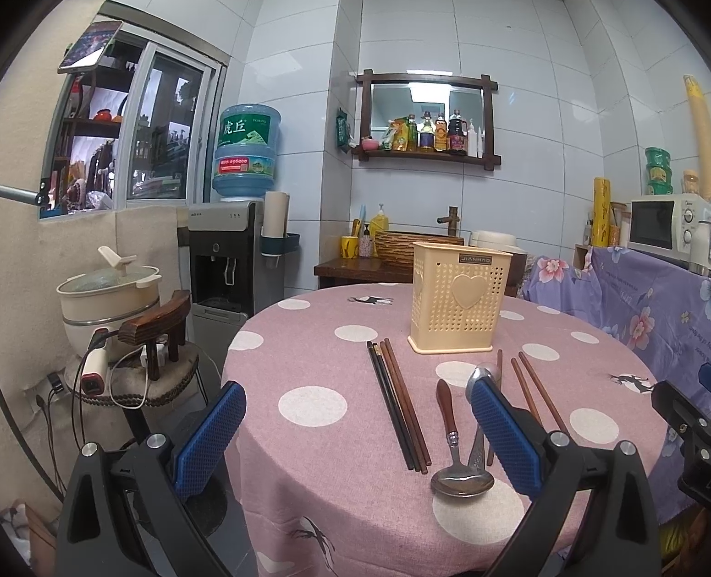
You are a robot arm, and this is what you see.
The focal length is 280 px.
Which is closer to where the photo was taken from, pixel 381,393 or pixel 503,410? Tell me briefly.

It looks like pixel 503,410 is nearer.

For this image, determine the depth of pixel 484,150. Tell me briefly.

1.209 metres from the camera.

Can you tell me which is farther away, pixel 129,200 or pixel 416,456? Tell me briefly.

Looks like pixel 129,200.

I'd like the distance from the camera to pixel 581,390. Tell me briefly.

That's 0.268 metres.

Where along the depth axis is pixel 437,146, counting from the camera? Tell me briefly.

Roughly 1.227 metres from the viewpoint.

